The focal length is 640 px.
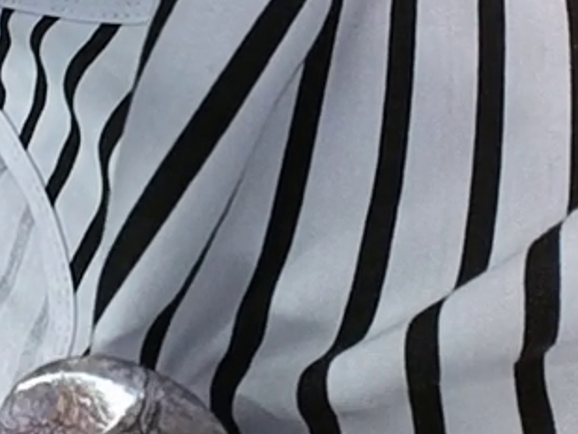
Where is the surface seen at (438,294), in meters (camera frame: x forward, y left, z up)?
(0.117, -0.028, -0.014)

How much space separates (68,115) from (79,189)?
20 millimetres

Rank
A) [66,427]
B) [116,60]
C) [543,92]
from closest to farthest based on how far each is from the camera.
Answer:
[66,427], [543,92], [116,60]

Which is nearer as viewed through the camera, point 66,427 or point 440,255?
point 66,427

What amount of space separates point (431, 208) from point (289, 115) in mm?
35

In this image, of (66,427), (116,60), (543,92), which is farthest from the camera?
(116,60)

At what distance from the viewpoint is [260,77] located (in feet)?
0.363

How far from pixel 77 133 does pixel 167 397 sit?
0.288 feet

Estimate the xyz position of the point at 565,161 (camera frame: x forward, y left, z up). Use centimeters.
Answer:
(11.1, -5.1, 0.9)

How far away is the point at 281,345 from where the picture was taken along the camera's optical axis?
0.405ft

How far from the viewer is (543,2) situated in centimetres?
11.4

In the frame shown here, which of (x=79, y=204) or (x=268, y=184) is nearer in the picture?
(x=268, y=184)

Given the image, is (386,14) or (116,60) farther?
(116,60)

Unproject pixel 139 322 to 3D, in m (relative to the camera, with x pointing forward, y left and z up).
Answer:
(0.110, 0.026, -0.019)

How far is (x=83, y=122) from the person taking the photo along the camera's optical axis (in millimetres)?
155

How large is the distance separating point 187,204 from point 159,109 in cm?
1.7

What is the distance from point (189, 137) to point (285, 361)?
0.047 m

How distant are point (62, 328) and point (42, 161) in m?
0.045

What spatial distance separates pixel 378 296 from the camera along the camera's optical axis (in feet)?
0.397

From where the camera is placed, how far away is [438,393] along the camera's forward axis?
11.2 cm

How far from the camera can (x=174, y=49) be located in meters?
0.109

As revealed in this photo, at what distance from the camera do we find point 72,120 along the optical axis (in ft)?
0.516

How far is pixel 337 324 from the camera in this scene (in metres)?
0.122
